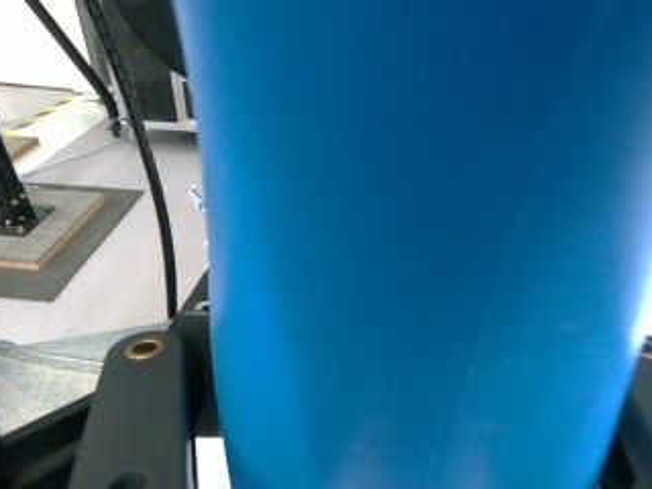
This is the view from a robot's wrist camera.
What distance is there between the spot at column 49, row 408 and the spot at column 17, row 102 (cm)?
~269.9 cm

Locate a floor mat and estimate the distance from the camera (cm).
column 58, row 280, 123.6 cm

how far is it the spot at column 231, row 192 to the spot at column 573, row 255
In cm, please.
roughly 3.8 cm

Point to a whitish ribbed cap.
I don't see a whitish ribbed cap.

